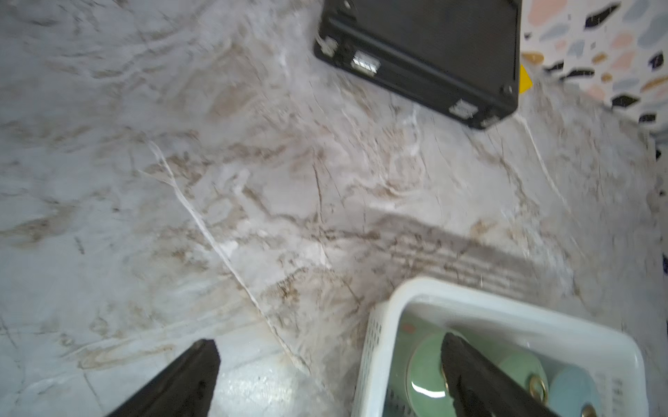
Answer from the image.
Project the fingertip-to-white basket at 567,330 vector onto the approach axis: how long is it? 4.3 inches.
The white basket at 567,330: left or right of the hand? Right.
